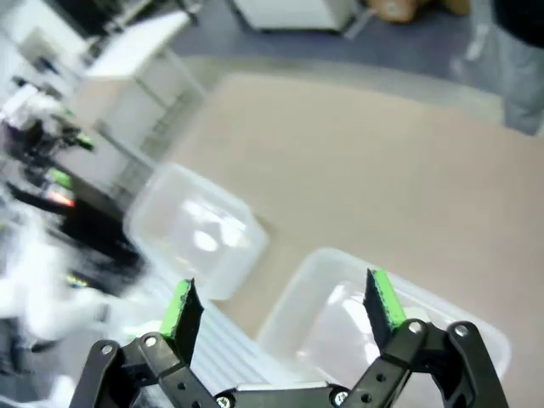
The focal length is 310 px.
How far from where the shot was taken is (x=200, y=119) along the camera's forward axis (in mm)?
930

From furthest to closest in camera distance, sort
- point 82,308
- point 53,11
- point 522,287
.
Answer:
point 53,11
point 82,308
point 522,287

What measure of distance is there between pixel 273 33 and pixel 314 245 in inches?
106.57

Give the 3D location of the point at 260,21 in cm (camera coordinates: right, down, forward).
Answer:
(-11.0, -173.9, 248.3)

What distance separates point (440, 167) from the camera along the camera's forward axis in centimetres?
51.5

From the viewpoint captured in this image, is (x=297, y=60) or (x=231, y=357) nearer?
(x=231, y=357)

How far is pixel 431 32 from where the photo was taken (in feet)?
5.813

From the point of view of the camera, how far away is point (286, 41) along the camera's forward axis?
8.037ft

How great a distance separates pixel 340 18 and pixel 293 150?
2.061m

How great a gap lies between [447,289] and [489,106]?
4.874 feet

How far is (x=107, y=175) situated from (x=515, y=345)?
293.3 cm

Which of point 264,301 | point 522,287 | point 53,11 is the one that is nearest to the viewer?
point 522,287

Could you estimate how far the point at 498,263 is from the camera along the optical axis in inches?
15.58

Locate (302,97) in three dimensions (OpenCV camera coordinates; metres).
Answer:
(0.077, -0.293, 0.765)

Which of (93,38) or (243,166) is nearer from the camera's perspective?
(243,166)

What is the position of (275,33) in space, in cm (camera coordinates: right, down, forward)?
(3.2, -167.9, 260.8)

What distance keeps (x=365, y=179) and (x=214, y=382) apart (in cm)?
59.5

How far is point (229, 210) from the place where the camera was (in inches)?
27.25

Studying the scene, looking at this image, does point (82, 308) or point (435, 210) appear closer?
point (435, 210)

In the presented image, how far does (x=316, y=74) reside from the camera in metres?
2.064

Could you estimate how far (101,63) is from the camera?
6.283ft

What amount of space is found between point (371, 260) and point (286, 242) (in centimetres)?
17.0

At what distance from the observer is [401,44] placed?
1.844 meters
